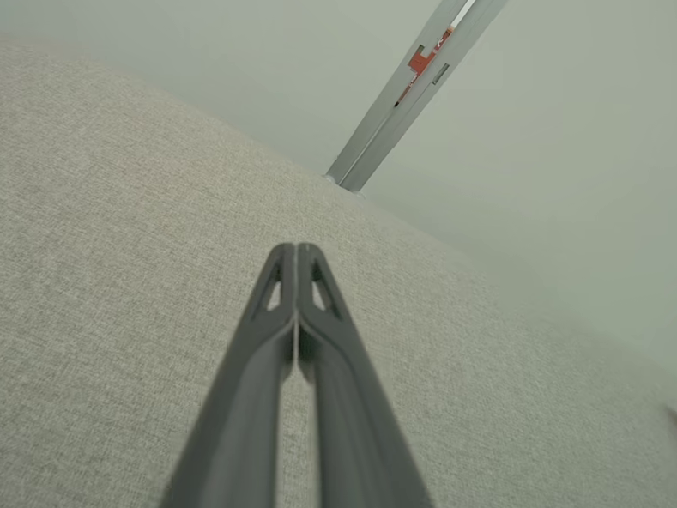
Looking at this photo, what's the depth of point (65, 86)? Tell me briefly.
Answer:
Close to 12.2 inches.
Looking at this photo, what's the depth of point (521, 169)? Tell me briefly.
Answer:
Close to 30.5 inches.
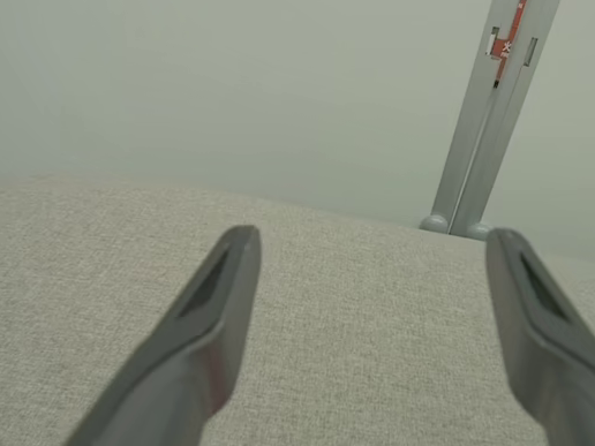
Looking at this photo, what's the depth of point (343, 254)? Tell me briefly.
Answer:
Close to 16.2 inches.
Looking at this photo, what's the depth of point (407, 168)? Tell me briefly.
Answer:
Close to 30.2 inches.
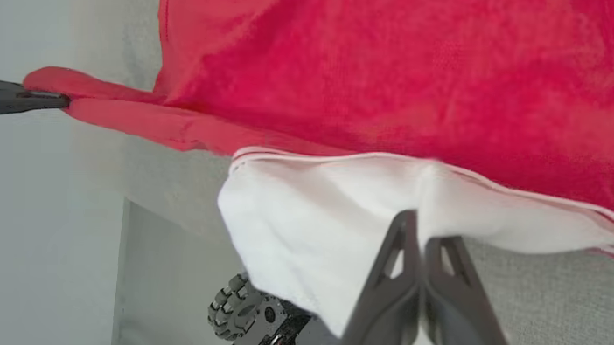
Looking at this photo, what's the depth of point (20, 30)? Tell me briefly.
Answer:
Close to 41.0 inches.
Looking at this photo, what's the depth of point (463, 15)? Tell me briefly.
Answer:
Close to 8.6 inches.
